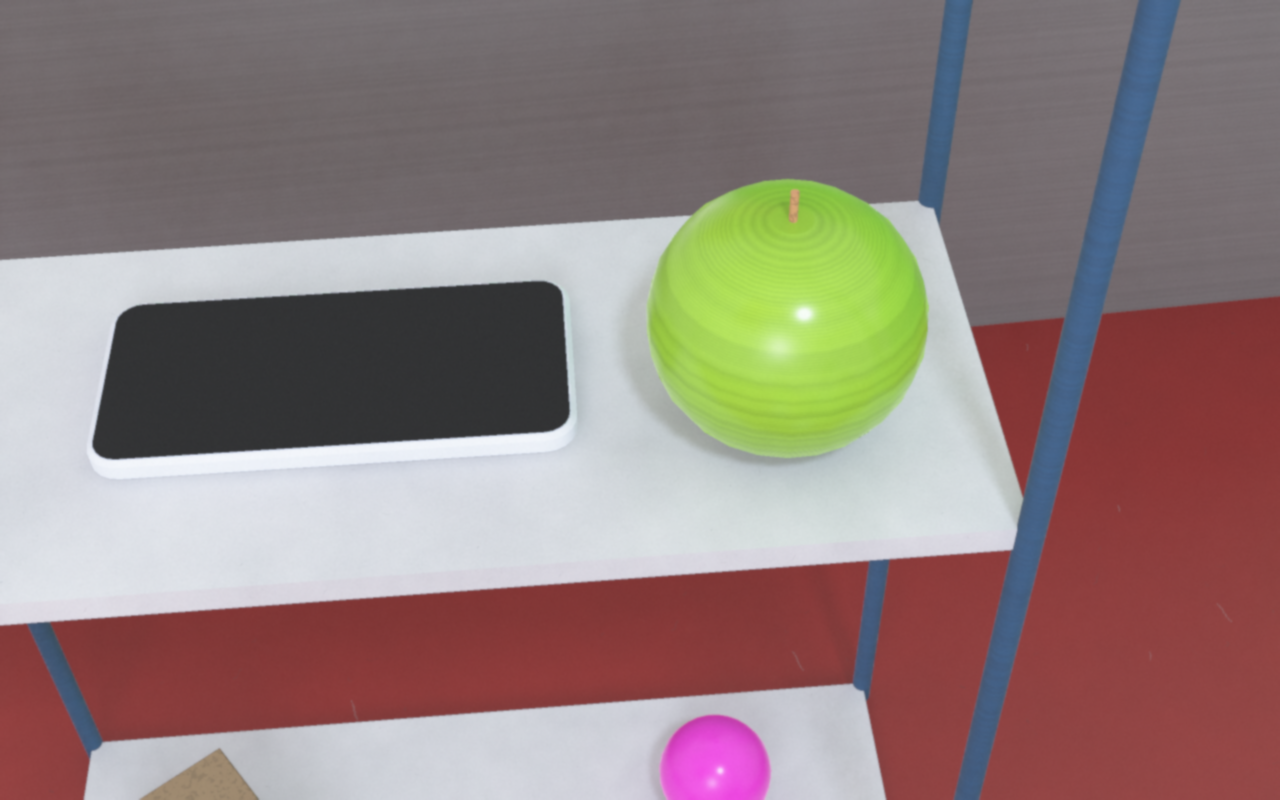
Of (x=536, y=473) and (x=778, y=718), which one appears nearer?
(x=536, y=473)

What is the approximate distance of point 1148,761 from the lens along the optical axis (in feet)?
2.658

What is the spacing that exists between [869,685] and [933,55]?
317 mm

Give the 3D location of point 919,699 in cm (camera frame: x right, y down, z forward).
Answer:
(13.6, 14.6, 83.6)

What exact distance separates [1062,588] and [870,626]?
0.471 feet

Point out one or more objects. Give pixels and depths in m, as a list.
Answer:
- phone (335,379): 0.541 m

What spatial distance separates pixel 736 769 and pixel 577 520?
27.4 centimetres

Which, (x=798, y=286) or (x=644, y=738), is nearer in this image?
(x=798, y=286)

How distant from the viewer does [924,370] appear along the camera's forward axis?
1.811ft

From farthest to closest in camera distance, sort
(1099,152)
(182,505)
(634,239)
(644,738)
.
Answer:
(1099,152), (644,738), (634,239), (182,505)

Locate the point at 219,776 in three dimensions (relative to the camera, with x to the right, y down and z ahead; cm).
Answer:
(-18.3, 16.4, 74.7)

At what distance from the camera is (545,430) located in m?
0.525

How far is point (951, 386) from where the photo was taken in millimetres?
547

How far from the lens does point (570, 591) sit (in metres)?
0.884

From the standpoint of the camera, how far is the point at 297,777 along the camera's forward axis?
0.799 m

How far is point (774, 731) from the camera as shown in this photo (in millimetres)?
813

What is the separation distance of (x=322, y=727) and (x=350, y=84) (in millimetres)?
311

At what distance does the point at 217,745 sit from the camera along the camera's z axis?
2.664 feet
